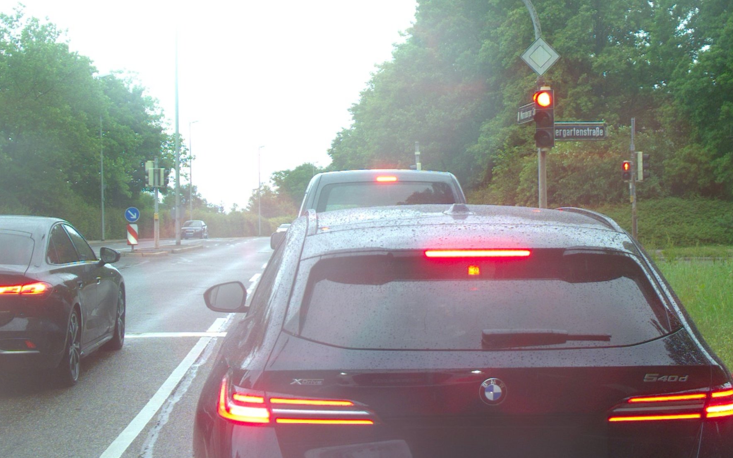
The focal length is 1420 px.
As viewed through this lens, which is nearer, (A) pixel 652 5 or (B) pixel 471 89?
(A) pixel 652 5

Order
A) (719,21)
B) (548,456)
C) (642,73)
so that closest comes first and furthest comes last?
(548,456), (719,21), (642,73)

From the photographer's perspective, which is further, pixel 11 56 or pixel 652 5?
pixel 11 56

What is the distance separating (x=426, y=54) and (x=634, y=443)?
220ft

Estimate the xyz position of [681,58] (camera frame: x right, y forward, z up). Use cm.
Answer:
(1176, 5296, 630)

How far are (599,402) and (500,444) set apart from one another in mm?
313

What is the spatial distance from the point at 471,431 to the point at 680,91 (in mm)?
55005

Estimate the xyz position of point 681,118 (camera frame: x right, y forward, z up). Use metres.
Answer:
(11.75, 52.93, 4.11)

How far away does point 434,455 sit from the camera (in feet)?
13.5

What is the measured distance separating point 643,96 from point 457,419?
5529 centimetres

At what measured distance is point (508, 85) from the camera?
68.2 m

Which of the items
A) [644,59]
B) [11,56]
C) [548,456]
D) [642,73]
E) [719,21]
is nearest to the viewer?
[548,456]

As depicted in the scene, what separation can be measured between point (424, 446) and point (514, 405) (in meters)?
0.29

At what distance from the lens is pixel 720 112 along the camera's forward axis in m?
49.0

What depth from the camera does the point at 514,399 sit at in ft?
13.7

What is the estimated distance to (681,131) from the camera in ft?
171

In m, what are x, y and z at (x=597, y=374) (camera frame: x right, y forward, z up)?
(0.67, 4.16, -0.42)

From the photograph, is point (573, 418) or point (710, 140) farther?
point (710, 140)

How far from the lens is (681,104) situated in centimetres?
5319

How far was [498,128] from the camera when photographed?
2352 inches

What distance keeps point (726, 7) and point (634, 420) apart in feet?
162

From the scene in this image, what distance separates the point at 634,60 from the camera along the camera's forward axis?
5842 cm

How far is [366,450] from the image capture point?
423 cm
